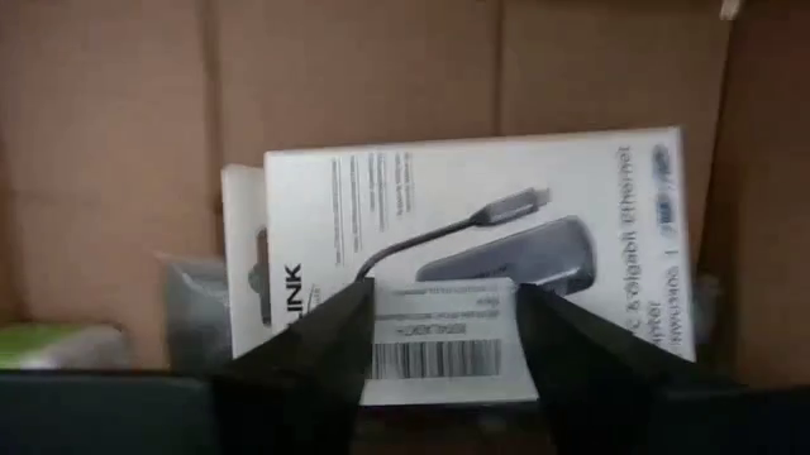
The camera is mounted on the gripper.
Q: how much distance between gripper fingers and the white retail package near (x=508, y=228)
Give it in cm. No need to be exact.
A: 3
